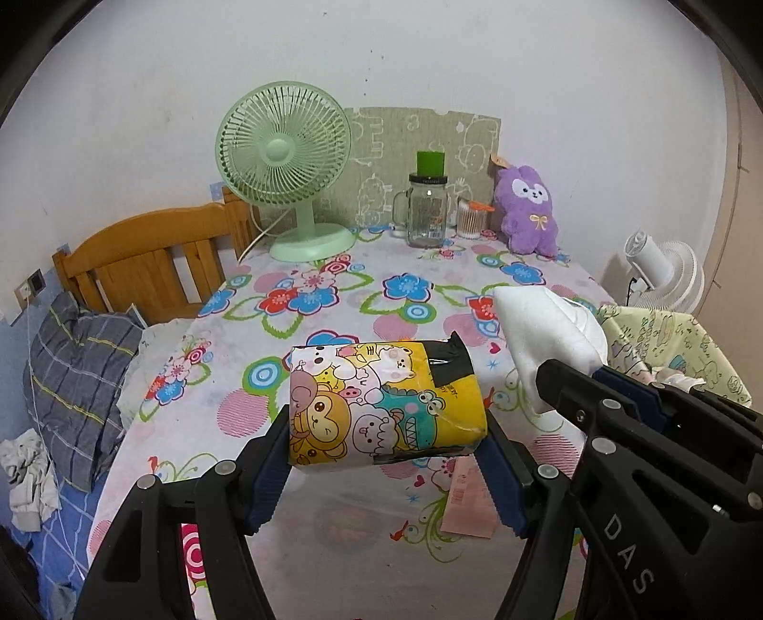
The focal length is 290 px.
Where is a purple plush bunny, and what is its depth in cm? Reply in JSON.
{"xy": [523, 197], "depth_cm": 51.1}
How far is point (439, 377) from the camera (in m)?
0.11
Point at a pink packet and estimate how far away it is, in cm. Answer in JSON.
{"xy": [470, 509], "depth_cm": 18.2}
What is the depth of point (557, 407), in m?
0.10
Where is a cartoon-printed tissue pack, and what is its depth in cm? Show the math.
Position in the image: (366, 403)
Edge pixels: (290, 410), (480, 392)
Apparent span = sqrt((480 - 290)^2 + (410 - 392)^2) = 191 px
Actual span ≈ 6.9 cm
Depth = focal length * actual span / apparent span = 290 * 6.9 / 191 = 10.5 cm
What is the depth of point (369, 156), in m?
0.55
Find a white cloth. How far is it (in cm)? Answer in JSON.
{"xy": [544, 325], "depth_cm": 12.3}
